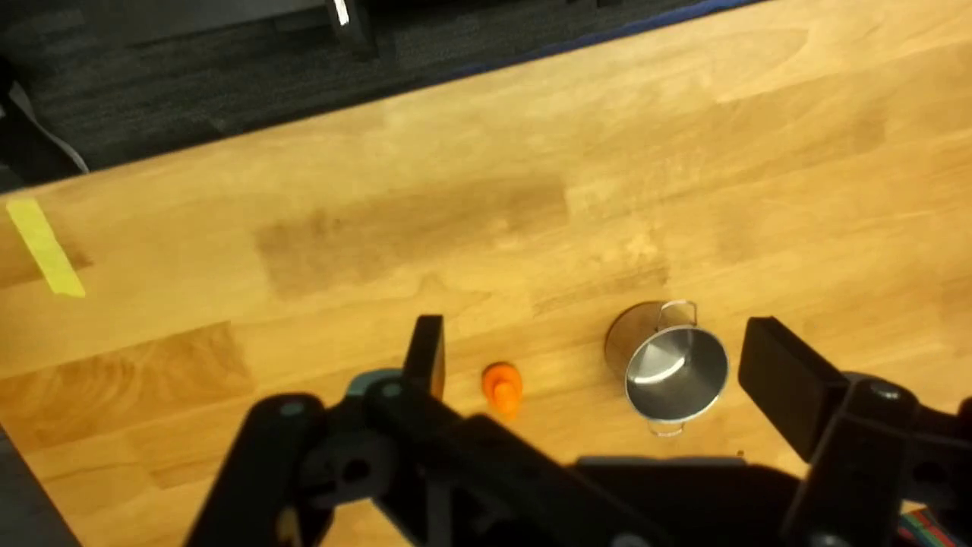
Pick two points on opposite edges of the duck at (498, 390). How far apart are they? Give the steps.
Real span ~ 3.9 cm
Edges: (481, 390), (522, 390)
Apparent span = 522 - 481 = 41 px
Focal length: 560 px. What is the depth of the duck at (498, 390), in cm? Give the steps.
Distance from the camera = focal length * real span / apparent span = 560 * 3.9 / 41 = 53.3 cm
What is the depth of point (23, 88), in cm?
115.0
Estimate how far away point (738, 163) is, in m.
0.500
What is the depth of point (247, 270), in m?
0.488
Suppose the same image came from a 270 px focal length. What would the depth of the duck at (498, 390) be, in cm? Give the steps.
Distance from the camera = focal length * real span / apparent span = 270 * 3.9 / 41 = 25.7 cm
